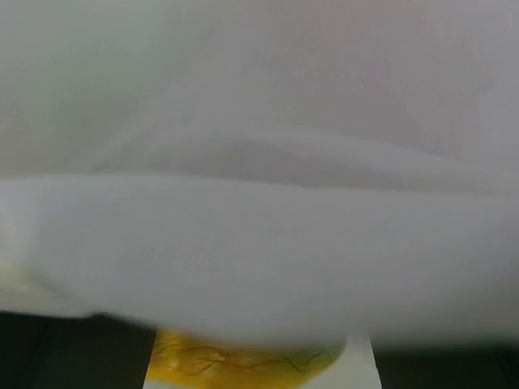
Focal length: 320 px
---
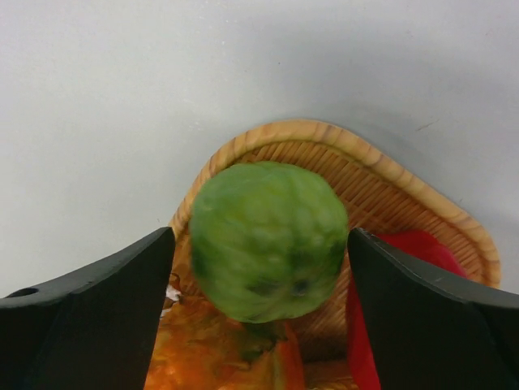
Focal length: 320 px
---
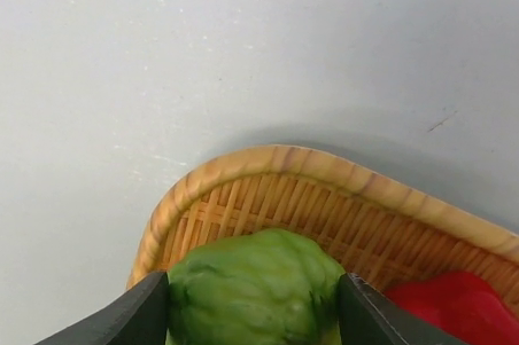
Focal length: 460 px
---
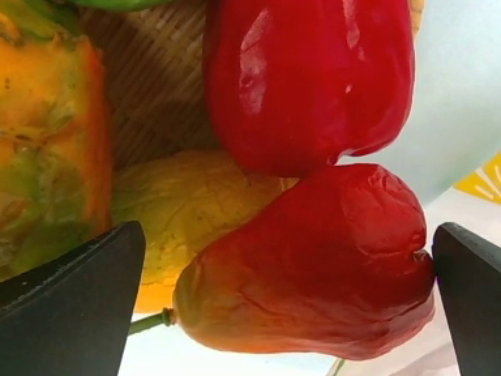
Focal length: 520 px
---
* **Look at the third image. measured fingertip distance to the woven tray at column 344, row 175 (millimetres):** 51
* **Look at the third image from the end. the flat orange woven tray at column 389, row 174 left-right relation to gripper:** right
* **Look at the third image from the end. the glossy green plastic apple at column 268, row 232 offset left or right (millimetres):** right 5
